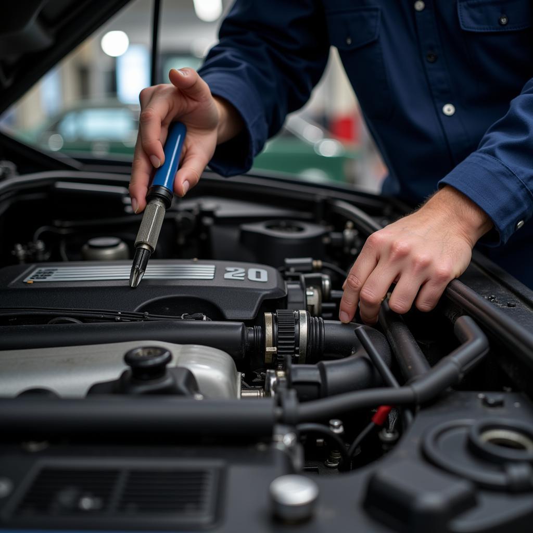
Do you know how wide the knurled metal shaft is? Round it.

~2 cm

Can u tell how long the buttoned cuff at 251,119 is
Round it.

~14 cm

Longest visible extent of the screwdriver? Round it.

~20 cm

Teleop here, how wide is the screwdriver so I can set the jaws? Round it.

~3 cm

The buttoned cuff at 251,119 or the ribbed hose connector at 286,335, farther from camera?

the buttoned cuff

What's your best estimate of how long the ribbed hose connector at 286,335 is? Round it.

~6 cm

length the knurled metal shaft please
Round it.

~5 cm

